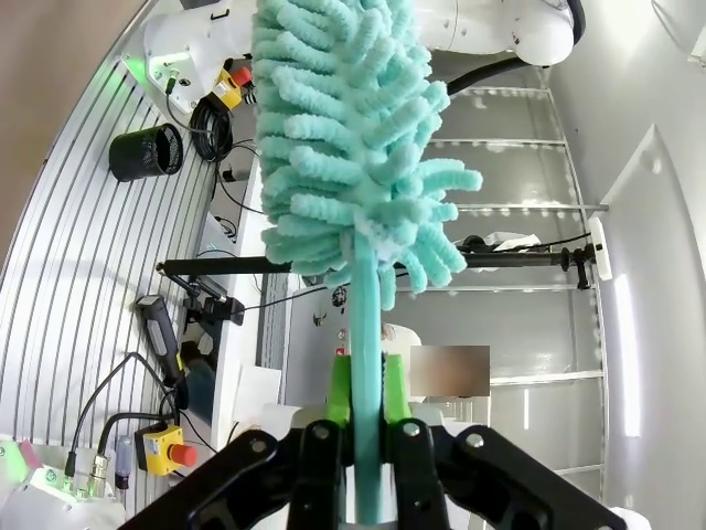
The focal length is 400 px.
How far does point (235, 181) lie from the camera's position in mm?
874

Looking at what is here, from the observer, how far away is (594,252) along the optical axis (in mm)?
401

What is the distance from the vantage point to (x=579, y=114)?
2.765 metres

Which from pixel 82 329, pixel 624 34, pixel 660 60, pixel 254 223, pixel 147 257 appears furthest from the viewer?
pixel 624 34

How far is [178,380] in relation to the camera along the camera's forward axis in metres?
0.541

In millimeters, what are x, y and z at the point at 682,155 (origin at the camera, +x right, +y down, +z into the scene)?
(1764, -702, 1597)

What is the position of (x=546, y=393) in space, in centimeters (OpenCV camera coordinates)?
(119.3, 70.9, 230.4)

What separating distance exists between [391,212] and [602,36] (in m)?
3.239

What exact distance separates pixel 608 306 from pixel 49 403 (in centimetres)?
291.4

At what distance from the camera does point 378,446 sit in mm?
109

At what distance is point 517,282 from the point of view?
100.96 inches

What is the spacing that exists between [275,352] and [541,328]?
208.6 centimetres

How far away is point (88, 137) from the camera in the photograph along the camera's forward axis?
1.512 feet

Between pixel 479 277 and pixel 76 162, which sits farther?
pixel 479 277

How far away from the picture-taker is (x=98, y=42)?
330 millimetres

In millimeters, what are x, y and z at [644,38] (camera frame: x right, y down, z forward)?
(1752, -1511, 1662)

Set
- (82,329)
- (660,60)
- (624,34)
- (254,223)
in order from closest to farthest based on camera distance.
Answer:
(82,329) < (254,223) < (660,60) < (624,34)

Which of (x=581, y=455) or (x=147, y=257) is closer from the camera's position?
(x=147, y=257)

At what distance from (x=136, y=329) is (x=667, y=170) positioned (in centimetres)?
253.4

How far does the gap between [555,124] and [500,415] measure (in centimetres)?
256.0

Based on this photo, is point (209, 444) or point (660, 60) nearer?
point (209, 444)

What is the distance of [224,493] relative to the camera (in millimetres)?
80

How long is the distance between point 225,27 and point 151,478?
0.719m
